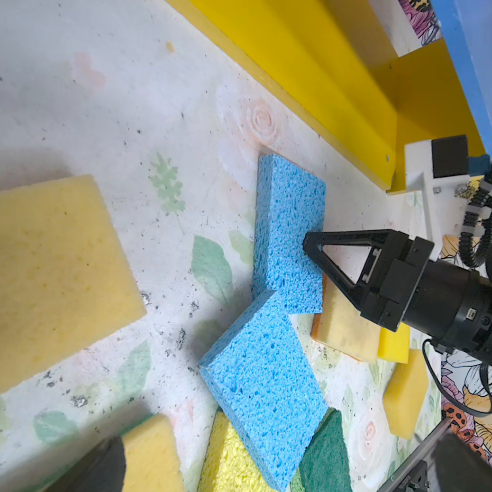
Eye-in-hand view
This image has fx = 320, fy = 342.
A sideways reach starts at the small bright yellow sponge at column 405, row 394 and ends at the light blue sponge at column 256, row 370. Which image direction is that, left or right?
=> left
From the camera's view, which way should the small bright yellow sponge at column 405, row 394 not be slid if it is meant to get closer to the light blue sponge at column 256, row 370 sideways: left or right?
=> right
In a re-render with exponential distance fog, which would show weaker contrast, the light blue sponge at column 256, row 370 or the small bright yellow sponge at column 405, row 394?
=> the small bright yellow sponge
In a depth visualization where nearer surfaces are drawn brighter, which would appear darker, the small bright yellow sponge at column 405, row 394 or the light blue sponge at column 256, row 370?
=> the small bright yellow sponge
